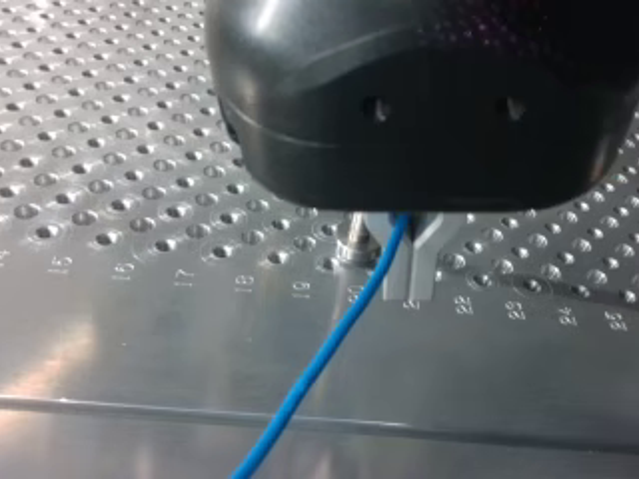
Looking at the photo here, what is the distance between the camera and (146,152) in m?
0.270

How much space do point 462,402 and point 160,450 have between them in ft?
0.294

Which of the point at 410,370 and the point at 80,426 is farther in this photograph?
the point at 410,370

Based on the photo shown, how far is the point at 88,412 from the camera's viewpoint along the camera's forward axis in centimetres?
16.8

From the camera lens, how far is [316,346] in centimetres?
19.6

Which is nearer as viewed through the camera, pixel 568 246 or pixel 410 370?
pixel 410 370

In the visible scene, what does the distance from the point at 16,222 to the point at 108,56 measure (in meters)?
0.138

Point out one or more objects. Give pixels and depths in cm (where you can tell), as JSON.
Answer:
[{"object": "thin blue cable", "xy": [332, 346]}, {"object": "table", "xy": [82, 330], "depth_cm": 18.9}]

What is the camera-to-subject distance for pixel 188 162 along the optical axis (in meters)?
0.264

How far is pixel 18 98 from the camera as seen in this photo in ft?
0.931

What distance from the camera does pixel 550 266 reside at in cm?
24.4

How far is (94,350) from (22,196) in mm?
81

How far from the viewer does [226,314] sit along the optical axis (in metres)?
0.201

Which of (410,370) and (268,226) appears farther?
(268,226)

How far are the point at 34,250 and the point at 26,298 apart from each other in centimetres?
2.3

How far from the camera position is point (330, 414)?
177 millimetres

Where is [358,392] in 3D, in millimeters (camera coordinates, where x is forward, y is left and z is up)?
(184, -12, -47)

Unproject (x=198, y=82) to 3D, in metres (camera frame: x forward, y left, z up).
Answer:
(0.323, 0.062, 0.081)
